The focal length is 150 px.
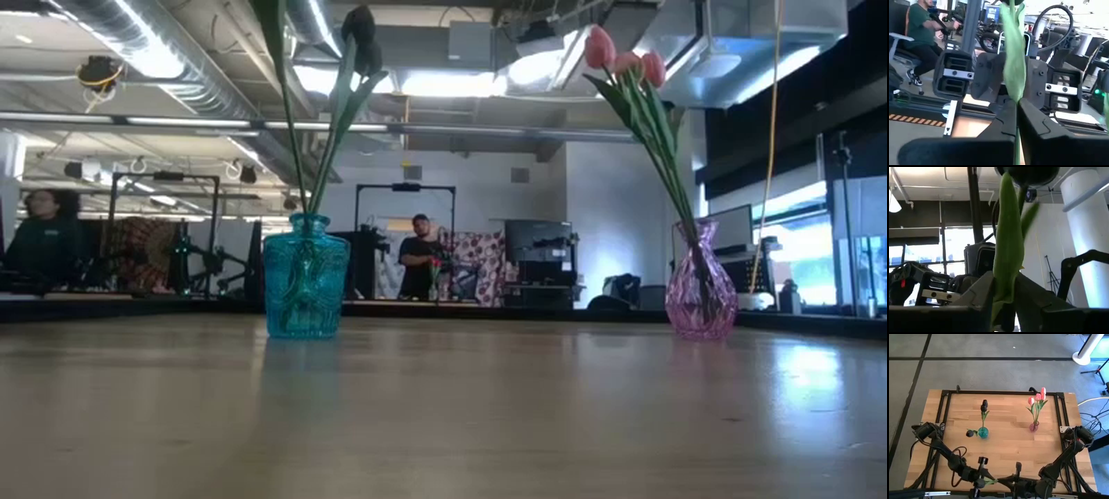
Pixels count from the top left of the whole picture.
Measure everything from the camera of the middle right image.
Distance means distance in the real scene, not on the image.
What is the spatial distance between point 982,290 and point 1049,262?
139.34 inches

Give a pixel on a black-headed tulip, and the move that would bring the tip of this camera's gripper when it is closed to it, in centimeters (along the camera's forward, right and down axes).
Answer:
(1008,254), offset (-1.3, 0.2, -1.7)

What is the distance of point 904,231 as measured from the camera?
2946 millimetres

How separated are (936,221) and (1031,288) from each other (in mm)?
3438

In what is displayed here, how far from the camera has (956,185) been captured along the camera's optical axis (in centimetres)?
295.0

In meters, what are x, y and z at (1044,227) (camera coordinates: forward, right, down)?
(3.505, 1.039, -0.503)

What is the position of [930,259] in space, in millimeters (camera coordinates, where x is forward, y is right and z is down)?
(3042, -1448, 218)

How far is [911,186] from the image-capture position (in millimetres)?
2756

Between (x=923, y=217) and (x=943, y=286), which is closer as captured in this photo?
(x=943, y=286)

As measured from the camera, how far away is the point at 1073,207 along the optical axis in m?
2.701

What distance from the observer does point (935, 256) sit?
3077mm

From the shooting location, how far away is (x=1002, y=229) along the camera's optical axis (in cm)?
9.6

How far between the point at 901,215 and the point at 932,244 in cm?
89.0

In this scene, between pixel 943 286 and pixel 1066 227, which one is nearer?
pixel 943 286

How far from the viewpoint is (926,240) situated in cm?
307.4

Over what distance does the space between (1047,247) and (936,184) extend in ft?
8.896

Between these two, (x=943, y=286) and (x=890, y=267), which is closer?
(x=943, y=286)

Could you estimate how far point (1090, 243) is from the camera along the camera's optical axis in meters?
2.533
